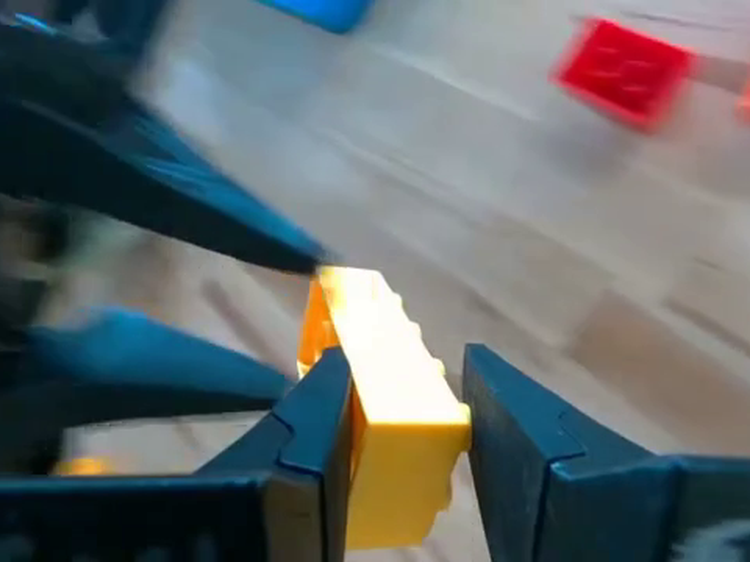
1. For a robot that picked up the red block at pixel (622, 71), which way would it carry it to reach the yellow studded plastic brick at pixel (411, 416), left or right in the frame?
left
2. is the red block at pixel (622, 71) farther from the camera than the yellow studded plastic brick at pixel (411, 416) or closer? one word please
farther
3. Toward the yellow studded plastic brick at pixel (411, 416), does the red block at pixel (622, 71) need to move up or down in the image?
down
